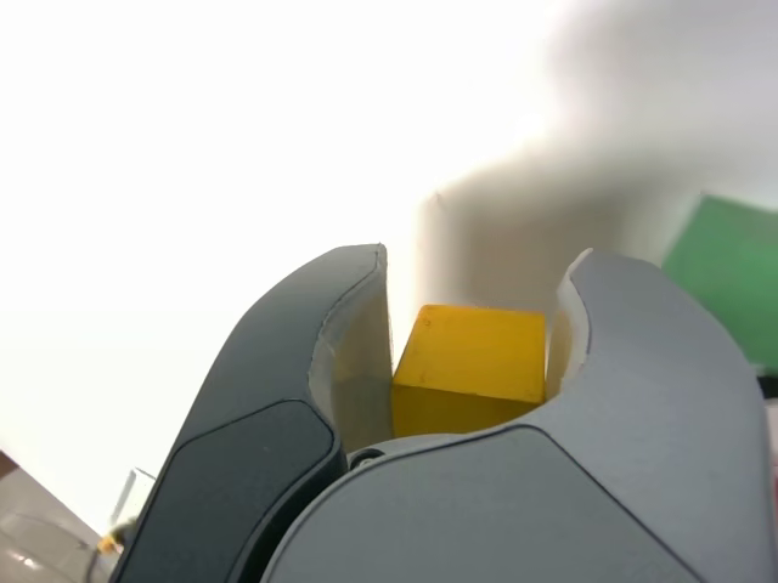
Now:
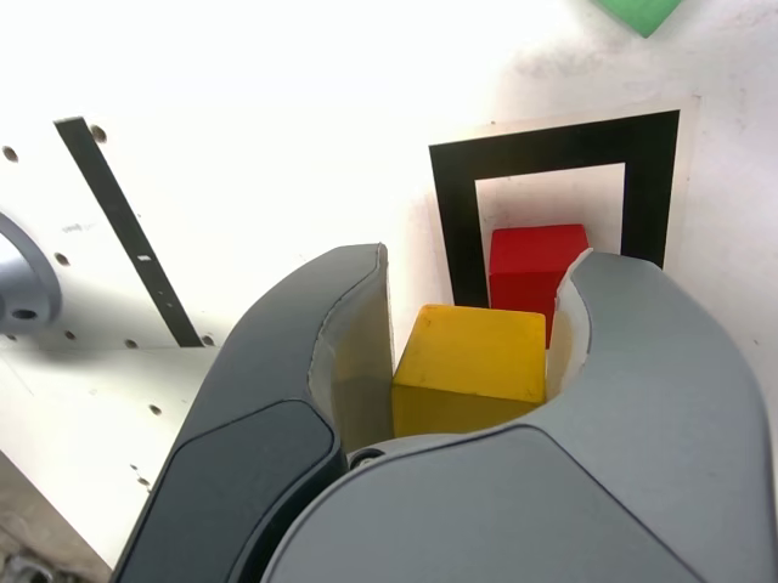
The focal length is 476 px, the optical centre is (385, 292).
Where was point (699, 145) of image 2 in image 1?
out of view
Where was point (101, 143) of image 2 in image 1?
hidden
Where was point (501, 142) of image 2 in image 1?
hidden
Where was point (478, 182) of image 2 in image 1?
hidden
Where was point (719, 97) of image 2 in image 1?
out of view
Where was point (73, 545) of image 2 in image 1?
out of view
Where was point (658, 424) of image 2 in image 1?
on the gripper
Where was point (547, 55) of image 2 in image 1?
hidden
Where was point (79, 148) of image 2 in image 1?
hidden
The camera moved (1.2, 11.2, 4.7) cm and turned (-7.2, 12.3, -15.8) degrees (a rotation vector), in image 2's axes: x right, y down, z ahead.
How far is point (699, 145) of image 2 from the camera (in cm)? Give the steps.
Same point in image 1: out of view, so can't triangulate
Depth by eye ~ 18.4 cm
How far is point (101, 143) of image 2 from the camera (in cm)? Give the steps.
Same point in image 1: hidden, so can't triangulate
Depth by eye ~ 24.4 cm
